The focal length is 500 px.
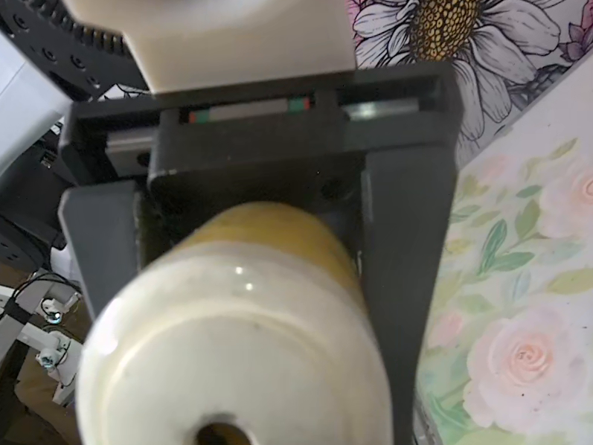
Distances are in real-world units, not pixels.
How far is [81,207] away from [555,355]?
16.00 inches

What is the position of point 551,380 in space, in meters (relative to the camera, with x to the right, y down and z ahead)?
(0.209, 0.122, 0.397)

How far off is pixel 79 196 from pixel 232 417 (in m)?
0.078

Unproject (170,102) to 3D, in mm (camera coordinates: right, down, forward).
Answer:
(-32, -27, 134)

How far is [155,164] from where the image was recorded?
12.3cm

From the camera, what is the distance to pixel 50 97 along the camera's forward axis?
25.8cm

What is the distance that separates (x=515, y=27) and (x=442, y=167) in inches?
24.80

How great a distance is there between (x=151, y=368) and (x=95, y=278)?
6.2 cm

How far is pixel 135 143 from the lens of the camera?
134 mm

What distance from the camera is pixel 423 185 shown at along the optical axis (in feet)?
0.383

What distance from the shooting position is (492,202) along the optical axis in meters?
0.585

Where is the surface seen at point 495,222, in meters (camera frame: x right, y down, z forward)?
(0.219, 0.005, 0.559)

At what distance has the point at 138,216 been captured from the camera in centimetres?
12.1

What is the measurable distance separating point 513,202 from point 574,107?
12.2 cm

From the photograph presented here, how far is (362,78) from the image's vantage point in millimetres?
133

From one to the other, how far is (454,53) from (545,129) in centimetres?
14.9

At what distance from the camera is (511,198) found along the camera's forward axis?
56.7 centimetres

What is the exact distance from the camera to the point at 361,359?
0.224ft

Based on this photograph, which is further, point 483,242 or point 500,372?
point 483,242

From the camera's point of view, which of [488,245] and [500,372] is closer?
[500,372]
